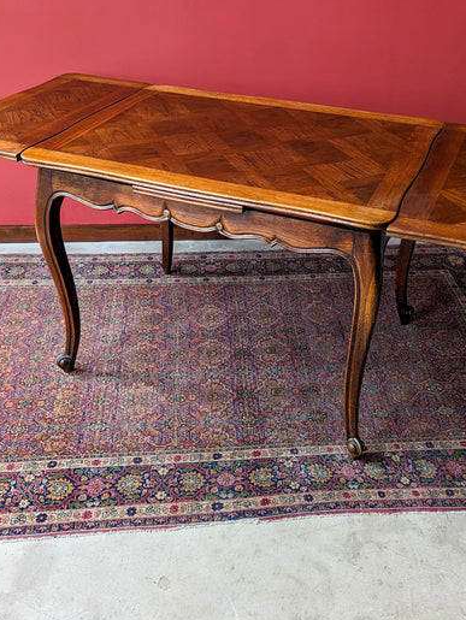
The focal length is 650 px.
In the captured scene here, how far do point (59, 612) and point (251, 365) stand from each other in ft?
3.20

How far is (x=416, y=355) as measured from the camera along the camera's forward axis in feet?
7.61

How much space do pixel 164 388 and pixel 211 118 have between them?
2.95ft

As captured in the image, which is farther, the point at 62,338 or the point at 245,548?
the point at 62,338

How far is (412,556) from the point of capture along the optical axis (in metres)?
1.69

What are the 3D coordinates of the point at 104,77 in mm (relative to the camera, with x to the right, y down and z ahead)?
(-492, -886, 2406)

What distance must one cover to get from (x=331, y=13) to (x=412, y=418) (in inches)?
63.3

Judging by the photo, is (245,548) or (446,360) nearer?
(245,548)

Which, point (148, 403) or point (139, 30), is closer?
point (148, 403)

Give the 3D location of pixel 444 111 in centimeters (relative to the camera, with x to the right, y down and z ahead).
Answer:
(92, -86, 271)

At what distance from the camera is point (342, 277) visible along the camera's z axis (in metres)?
2.73

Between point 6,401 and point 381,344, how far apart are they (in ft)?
4.26

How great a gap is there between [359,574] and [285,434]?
19.0 inches

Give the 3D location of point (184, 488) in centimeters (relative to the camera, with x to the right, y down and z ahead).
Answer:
(-13, 49, 187)

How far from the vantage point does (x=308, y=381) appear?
221cm

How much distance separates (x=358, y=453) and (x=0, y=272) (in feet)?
5.55

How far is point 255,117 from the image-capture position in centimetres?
205

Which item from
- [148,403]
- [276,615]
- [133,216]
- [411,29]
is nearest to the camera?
[276,615]

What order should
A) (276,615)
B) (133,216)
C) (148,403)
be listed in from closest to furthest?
(276,615) < (148,403) < (133,216)

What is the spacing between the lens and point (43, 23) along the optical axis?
2.54m

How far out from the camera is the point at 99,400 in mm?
2148

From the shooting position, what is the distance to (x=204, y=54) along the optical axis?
261cm

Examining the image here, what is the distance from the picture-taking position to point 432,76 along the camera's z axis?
263 cm
